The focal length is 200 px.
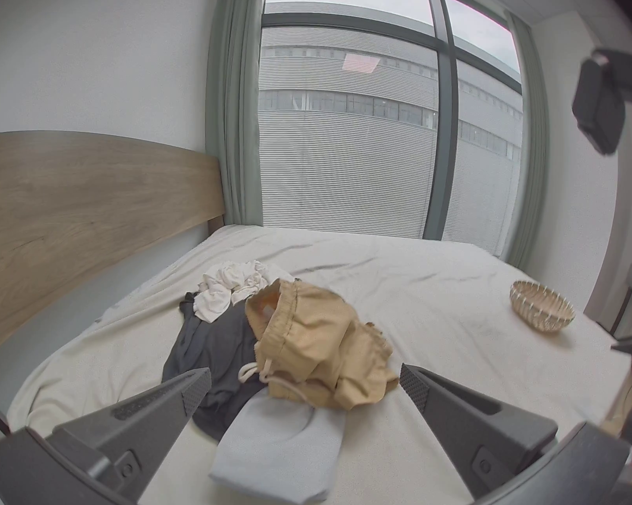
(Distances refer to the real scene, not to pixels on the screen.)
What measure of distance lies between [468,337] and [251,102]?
4.979 ft

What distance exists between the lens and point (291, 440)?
0.177 meters

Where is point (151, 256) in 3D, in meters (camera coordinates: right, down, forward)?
(-0.663, 0.005, 0.668)

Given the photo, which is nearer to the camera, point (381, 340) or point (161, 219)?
point (381, 340)

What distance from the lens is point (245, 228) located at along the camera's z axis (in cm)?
124.4

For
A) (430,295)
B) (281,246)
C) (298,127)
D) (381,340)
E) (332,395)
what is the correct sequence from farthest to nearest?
(298,127)
(281,246)
(430,295)
(381,340)
(332,395)

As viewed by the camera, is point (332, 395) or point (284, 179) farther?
point (284, 179)

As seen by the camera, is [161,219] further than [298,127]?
No

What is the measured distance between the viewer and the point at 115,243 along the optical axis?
0.429 meters

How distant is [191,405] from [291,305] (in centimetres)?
22.0

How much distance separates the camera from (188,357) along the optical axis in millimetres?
279

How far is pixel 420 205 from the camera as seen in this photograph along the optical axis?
152.7cm

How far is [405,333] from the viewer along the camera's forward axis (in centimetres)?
44.9

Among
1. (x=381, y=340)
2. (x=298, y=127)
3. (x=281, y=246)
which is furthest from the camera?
(x=298, y=127)

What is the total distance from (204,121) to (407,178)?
1478mm

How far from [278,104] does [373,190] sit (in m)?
0.925

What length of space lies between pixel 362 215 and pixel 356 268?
2.760 ft

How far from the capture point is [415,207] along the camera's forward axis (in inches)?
60.27

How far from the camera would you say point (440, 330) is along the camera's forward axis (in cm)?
46.0

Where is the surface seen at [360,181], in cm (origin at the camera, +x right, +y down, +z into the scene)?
(33.0, -52.0, 145.2)

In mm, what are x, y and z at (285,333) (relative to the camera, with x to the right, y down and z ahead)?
(-38, 104, 243)

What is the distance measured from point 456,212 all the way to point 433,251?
0.633 metres

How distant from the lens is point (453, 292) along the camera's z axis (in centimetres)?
65.3
